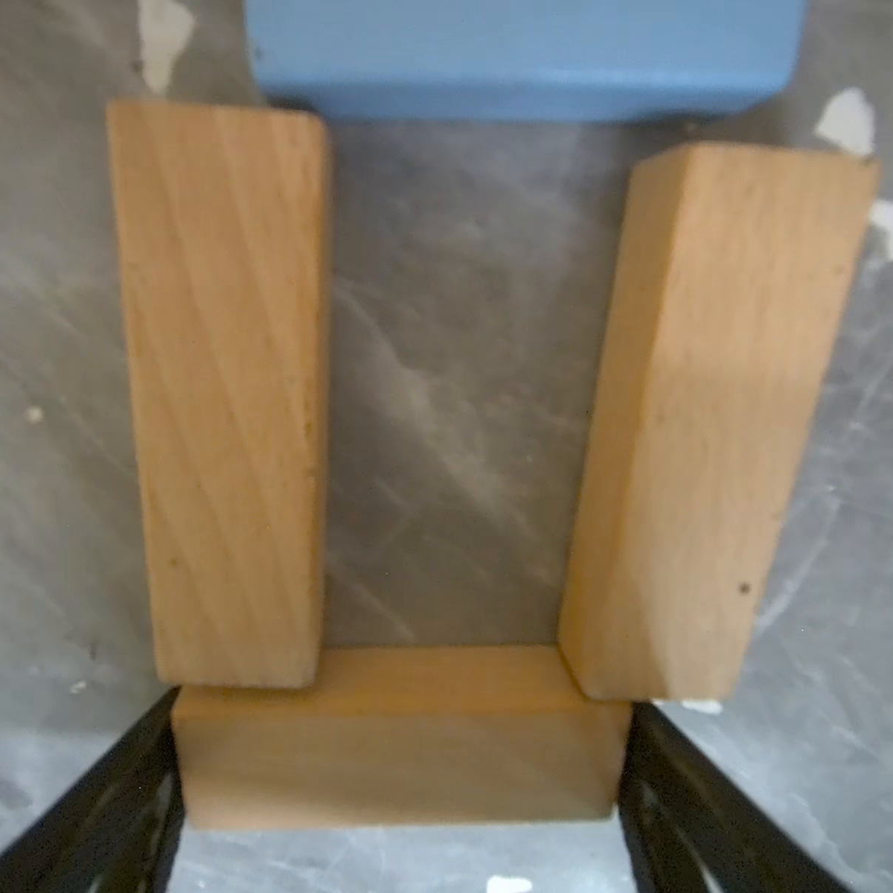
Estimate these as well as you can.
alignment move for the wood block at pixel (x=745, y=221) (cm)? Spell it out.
right by four centimetres, then up by eight centimetres
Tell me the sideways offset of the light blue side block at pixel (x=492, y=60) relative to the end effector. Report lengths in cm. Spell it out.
right by one centimetre
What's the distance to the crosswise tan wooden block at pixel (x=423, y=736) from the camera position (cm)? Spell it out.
eight centimetres
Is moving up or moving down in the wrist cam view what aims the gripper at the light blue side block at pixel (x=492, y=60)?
up
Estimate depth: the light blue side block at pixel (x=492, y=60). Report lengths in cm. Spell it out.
six centimetres
